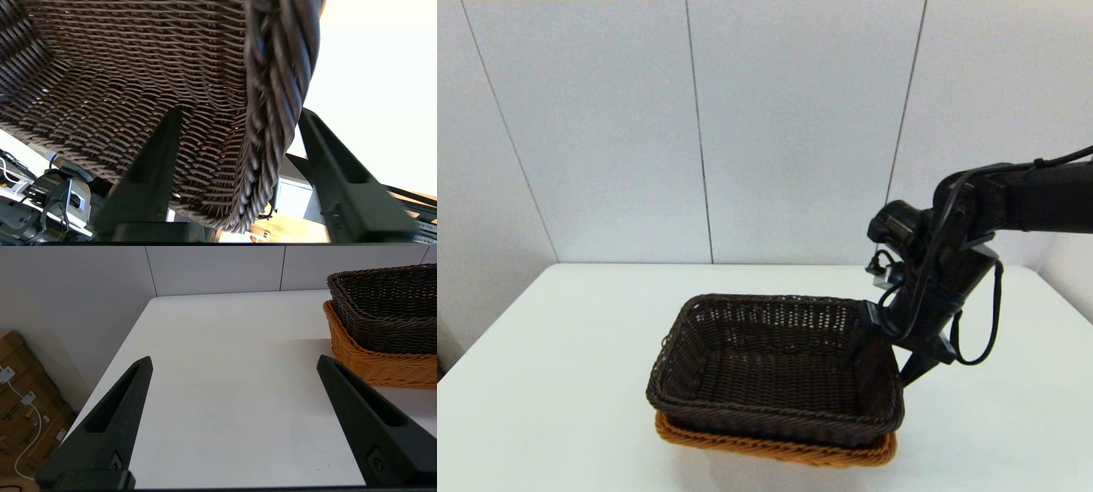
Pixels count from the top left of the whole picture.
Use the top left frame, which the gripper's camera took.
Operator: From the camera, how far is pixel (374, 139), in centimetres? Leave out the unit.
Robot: 30.5
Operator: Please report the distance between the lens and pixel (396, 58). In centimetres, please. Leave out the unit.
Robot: 24.4
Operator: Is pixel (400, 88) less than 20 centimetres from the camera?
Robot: No
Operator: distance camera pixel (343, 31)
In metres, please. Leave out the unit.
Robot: 0.240
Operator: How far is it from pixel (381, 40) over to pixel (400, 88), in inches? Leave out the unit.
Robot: 2.8
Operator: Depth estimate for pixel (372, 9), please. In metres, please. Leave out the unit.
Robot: 0.221
